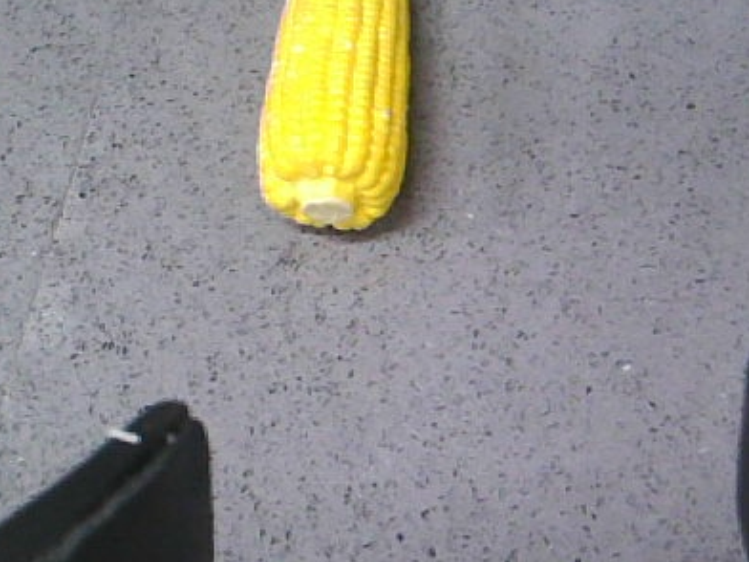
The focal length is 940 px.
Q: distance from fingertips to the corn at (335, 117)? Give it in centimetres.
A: 21.2 cm
